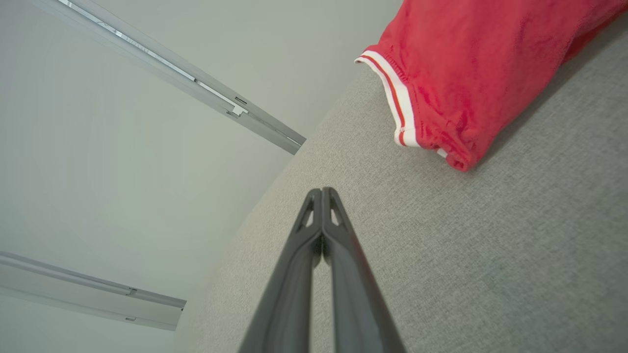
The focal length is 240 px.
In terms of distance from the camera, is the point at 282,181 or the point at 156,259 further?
the point at 156,259

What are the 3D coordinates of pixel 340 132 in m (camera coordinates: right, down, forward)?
(0.039, -0.061, 0.330)

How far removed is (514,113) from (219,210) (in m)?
0.834

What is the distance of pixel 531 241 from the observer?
0.404 feet

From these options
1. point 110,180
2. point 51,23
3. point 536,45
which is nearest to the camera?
point 536,45

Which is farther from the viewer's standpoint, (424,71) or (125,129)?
(125,129)

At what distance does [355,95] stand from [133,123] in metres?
0.610

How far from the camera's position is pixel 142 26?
52.5 centimetres

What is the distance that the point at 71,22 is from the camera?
1.614 ft

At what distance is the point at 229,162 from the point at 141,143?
24.2cm

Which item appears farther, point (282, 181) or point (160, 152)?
point (160, 152)

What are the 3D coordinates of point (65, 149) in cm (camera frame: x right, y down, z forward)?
(-67.4, -7.7, 62.9)

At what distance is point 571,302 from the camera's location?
0.337 ft

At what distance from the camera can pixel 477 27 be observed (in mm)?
151

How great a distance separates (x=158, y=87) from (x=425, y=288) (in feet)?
2.319

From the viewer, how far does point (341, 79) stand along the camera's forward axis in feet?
2.209

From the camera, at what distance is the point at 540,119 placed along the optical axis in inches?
5.60

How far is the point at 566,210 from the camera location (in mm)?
117

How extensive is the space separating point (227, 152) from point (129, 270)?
2.119ft

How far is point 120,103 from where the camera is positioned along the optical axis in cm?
60.0

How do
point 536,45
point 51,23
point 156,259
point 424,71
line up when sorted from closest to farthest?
1. point 536,45
2. point 424,71
3. point 51,23
4. point 156,259

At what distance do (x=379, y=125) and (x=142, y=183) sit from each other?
0.753 m

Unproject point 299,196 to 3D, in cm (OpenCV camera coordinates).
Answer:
(-1.8, 2.7, 33.8)
